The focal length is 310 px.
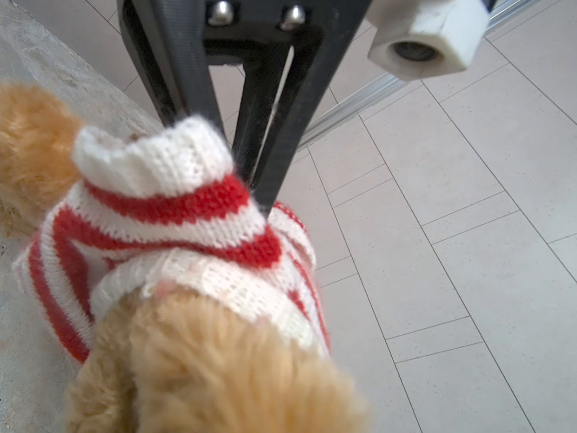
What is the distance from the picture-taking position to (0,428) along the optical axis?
0.184 metres

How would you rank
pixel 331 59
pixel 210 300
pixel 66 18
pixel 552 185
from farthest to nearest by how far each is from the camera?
pixel 552 185
pixel 66 18
pixel 331 59
pixel 210 300

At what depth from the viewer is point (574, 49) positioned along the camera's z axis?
26.69 inches

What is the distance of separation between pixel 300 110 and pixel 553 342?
23.33 inches

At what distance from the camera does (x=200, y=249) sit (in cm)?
7.3

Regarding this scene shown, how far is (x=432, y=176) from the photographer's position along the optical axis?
2.271ft

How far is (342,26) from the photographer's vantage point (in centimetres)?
10.0

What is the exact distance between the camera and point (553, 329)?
545 mm

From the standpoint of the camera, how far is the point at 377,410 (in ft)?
1.901

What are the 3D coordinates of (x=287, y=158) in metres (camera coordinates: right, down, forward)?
(-0.002, -0.018, 0.113)

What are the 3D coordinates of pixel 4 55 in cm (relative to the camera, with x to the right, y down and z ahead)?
(-34.1, -18.5, 31.3)

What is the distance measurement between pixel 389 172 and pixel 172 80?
687 mm

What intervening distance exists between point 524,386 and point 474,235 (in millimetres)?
215

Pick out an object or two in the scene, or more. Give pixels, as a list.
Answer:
- sweater [168,212]

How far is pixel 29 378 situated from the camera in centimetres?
21.4

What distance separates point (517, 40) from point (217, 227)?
2.758ft

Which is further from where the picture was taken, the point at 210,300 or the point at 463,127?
the point at 463,127

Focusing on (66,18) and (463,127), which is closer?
(66,18)
